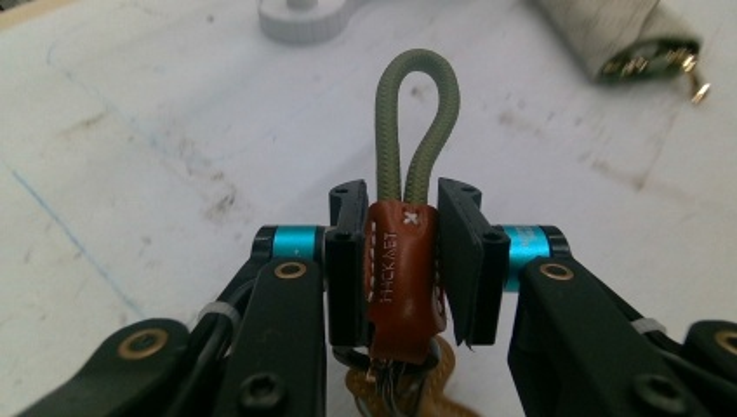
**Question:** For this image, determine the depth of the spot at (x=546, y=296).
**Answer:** Its depth is about 65 millimeters.

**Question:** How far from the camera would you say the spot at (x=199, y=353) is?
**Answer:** That's 60 millimeters.

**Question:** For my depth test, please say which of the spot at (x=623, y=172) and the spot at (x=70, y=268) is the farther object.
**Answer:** The spot at (x=623, y=172), I'd say.

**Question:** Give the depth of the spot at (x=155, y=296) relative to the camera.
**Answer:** It's roughly 144 millimeters from the lens.

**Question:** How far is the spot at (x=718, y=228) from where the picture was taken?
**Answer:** Depth: 161 millimeters.

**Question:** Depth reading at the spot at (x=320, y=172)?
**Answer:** Roughly 178 millimeters.

